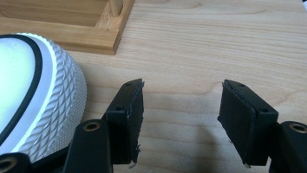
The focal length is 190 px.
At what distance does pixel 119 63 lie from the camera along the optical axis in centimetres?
15.4

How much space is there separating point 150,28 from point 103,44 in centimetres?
4.9

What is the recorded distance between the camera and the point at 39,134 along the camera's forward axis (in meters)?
0.084

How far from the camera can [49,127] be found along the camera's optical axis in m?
0.088

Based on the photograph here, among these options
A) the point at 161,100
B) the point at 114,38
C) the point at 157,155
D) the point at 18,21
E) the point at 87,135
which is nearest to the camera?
the point at 87,135

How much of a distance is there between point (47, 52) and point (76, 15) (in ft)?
0.347

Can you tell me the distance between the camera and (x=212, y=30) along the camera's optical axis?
0.586 ft

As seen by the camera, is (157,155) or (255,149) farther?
(157,155)

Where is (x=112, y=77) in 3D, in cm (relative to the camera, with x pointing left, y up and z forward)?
(3.1, 0.7, 14.6)

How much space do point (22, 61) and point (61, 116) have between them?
0.031 m

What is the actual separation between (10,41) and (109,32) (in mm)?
78

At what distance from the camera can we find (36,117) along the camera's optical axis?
8.4cm

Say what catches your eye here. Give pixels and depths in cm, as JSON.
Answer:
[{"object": "textured toe cap", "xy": [54, 100], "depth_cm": 8.8}]

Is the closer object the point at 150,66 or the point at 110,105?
the point at 110,105

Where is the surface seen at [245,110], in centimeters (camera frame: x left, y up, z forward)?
(-3.7, -1.0, 7.3)

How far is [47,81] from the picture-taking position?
88 millimetres

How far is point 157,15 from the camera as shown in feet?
0.623

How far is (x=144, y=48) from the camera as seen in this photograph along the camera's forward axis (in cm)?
16.4
